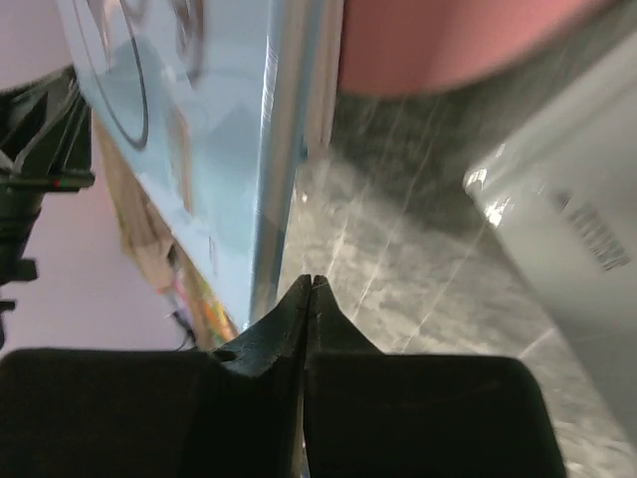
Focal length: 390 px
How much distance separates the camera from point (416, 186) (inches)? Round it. That's 6 inches.
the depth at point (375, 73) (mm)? About 121 millimetres from the camera.
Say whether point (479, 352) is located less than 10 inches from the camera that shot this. yes
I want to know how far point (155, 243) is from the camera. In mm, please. I'd say 406 millimetres.
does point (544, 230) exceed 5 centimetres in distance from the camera yes
